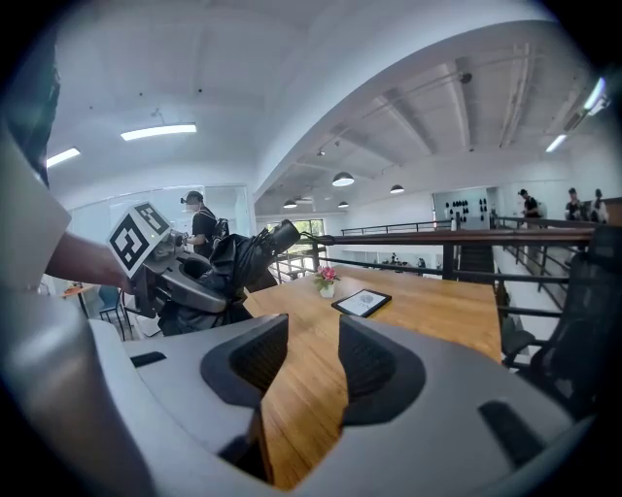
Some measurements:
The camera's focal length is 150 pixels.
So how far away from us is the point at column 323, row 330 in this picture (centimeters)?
It's about 43.2 centimeters away.
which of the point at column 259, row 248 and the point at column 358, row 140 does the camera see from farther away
The more distant is the point at column 358, row 140.
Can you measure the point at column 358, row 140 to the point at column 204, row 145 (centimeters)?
About 385.5 centimeters apart.
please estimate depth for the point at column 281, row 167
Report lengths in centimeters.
The depth is 211.2 centimeters.
